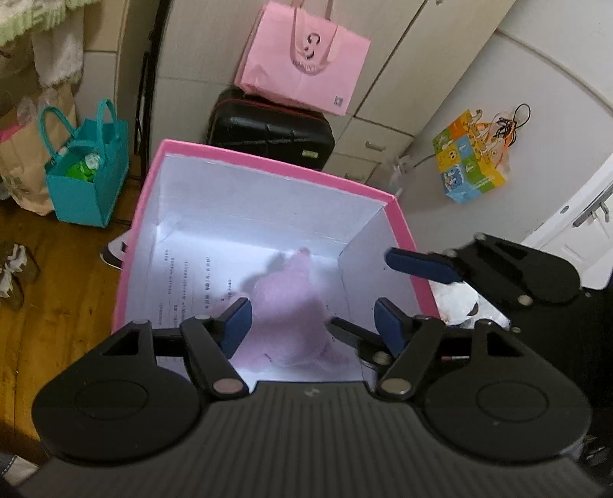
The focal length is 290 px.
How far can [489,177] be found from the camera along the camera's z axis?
0.743m

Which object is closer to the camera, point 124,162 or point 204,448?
point 204,448

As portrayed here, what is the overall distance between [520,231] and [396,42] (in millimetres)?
715

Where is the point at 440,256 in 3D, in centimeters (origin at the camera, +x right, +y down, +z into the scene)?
(8.3, 1.3, 16.9)

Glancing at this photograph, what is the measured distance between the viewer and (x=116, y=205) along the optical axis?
864mm

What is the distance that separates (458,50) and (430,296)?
104.3 cm

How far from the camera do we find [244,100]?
2.292ft

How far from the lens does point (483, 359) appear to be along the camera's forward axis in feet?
0.211

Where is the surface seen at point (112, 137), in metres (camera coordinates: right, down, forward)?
(-0.602, -0.303, 0.680)

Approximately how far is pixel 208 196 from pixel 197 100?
2.385 feet

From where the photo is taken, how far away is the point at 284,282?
0.787 feet

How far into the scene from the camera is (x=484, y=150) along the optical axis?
2.401ft

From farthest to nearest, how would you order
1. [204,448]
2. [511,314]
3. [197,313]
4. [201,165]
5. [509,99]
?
[509,99] > [197,313] > [201,165] > [511,314] > [204,448]

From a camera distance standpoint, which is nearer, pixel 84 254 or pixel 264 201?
pixel 264 201

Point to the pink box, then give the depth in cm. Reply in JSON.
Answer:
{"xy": [267, 161], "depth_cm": 20.4}

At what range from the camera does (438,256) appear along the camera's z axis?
0.170 metres

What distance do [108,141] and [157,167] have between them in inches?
30.37

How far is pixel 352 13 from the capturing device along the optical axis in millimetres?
639
